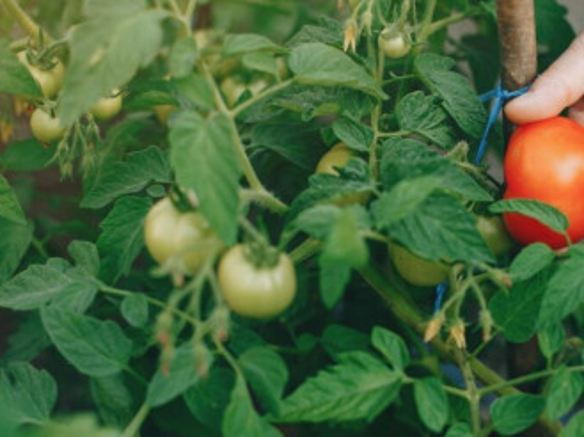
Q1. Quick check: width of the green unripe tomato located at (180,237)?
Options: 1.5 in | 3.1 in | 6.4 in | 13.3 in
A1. 1.5 in

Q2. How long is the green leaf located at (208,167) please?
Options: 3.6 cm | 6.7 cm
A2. 6.7 cm

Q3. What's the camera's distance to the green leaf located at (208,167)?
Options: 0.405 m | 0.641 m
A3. 0.641 m

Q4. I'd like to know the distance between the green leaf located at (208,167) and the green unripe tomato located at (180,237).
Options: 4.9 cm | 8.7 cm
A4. 4.9 cm

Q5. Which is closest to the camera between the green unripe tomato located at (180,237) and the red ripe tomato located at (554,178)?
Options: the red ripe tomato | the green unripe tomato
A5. the green unripe tomato

